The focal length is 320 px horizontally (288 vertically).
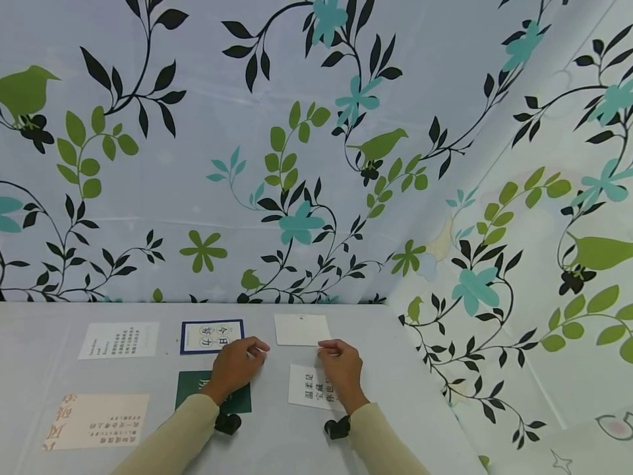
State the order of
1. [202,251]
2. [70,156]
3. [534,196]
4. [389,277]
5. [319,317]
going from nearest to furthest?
1. [70,156]
2. [534,196]
3. [202,251]
4. [319,317]
5. [389,277]

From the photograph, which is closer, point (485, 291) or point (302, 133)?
point (302, 133)

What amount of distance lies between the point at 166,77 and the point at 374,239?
1.885ft

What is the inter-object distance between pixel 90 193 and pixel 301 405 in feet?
1.983

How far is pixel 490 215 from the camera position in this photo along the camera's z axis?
0.683m

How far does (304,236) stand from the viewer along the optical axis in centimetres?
73.4

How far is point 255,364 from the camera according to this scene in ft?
1.980

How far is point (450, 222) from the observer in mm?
778

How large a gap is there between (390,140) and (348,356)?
48.6 cm

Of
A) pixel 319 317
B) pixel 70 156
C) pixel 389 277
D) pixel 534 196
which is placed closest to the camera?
pixel 70 156

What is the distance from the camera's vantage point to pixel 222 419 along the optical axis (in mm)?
514

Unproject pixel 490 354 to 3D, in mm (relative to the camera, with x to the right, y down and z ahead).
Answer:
(344, 261, 676)

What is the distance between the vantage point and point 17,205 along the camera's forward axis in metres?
0.505

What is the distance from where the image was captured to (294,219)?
693 mm

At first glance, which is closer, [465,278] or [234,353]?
[234,353]

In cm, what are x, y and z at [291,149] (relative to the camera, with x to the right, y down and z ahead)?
(-4.7, -17.8, 58.0)

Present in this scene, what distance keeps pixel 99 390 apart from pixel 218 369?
0.222 metres

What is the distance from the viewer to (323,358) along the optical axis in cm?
68.7

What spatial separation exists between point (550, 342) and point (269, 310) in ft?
1.857

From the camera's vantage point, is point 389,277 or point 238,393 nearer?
point 238,393

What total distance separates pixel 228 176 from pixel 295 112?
17.3cm

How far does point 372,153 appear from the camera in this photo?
62.8 cm

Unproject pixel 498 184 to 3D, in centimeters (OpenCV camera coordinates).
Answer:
(35.7, -11.6, 67.3)
